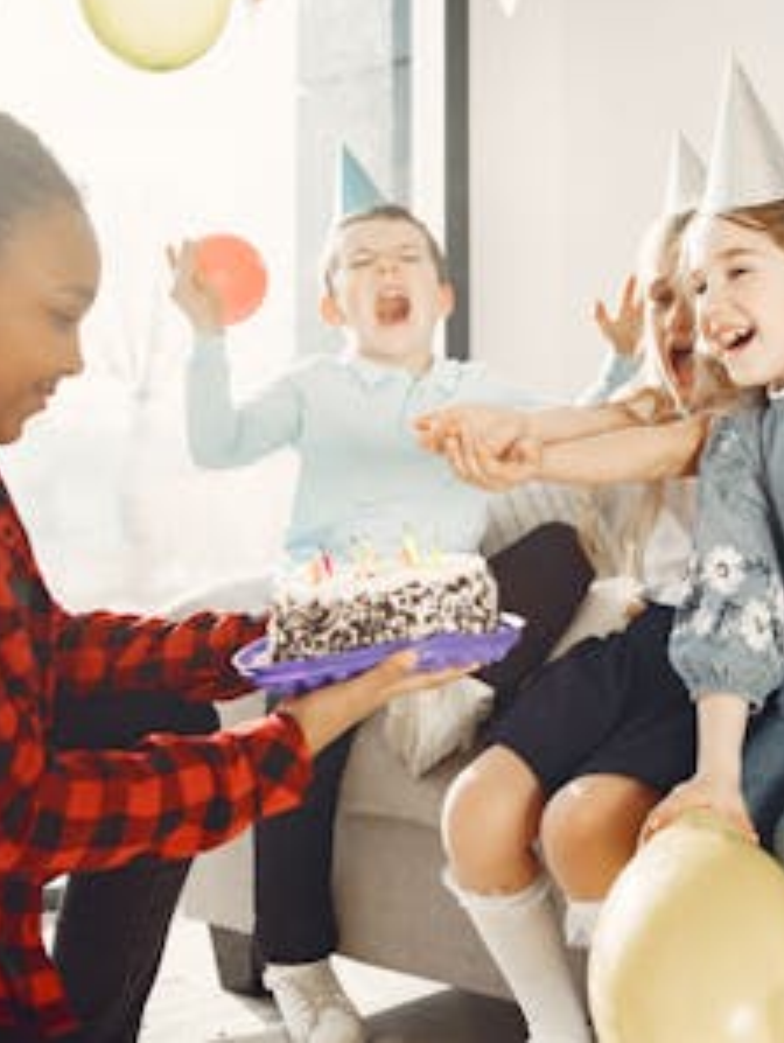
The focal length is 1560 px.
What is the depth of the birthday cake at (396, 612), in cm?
147.9
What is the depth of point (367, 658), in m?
1.37
